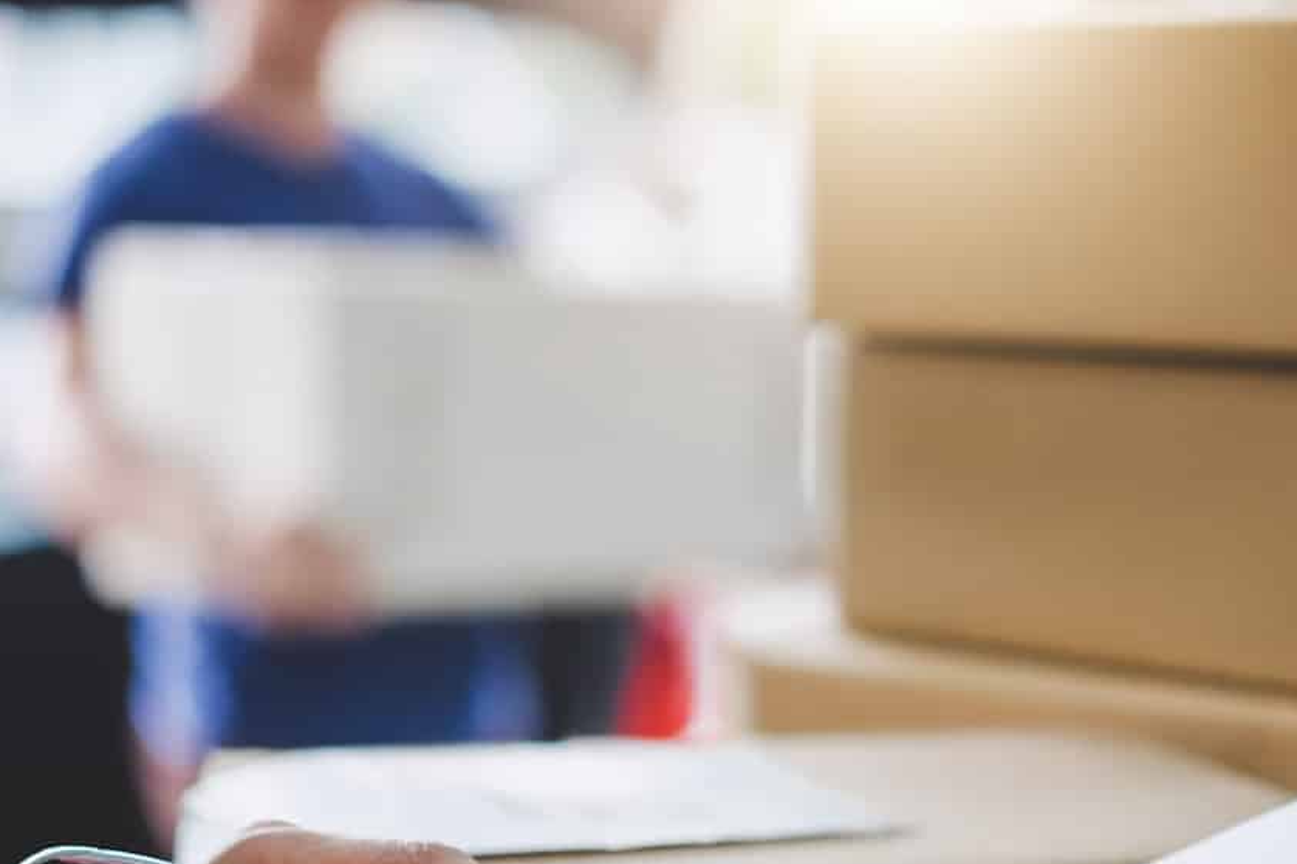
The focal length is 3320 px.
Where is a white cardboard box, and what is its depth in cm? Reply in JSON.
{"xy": [449, 412], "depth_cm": 214.8}
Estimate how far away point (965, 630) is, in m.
1.379
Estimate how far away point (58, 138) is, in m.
2.997
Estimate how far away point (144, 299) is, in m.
2.239
